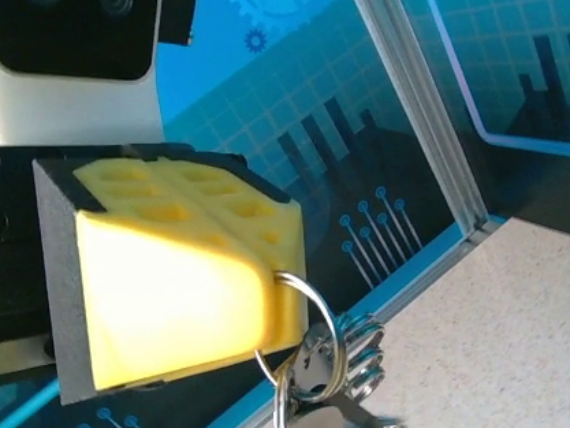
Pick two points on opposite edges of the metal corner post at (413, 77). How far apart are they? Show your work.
Real span ≈ 5.5 cm
Opposite edges: (393, 86), (430, 70)
Apparent span = √((430 - 393)² + (86 - 70)²) = 40 px
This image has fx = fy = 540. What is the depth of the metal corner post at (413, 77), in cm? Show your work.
Depth = focal length × real span / apparent span = 540 × 5.5 / 40 = 74.2 cm
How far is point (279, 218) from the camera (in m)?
0.112
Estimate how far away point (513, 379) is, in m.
0.619
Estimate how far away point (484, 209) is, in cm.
88.9
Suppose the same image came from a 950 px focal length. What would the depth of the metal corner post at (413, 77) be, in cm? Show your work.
Depth = focal length × real span / apparent span = 950 × 5.5 / 40 = 130.6 cm
